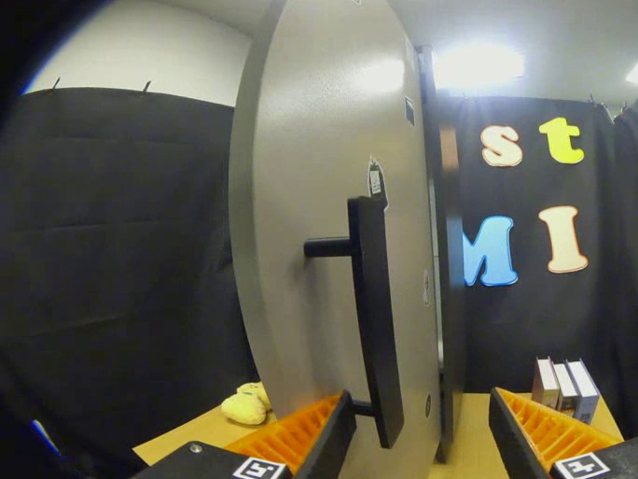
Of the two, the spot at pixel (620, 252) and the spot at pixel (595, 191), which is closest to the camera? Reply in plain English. The spot at pixel (620, 252) is closest.
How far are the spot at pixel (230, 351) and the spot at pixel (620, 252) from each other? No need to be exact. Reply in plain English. Approximately 156 centimeters.
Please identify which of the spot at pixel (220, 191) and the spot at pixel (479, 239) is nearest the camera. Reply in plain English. The closer one is the spot at pixel (479, 239).
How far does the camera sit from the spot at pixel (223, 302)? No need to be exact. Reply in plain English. Roughly 114 centimeters.
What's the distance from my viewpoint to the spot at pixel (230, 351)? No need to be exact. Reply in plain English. 109 centimeters or so.
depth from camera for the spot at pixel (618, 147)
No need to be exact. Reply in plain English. Its depth is about 75 centimeters.
